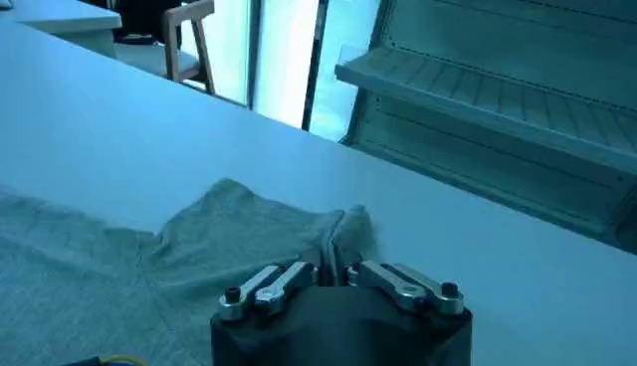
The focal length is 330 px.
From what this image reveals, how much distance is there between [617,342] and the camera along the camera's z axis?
22.0cm

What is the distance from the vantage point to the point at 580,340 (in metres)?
0.219

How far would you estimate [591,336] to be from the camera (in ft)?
0.732

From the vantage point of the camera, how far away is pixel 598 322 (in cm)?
23.3
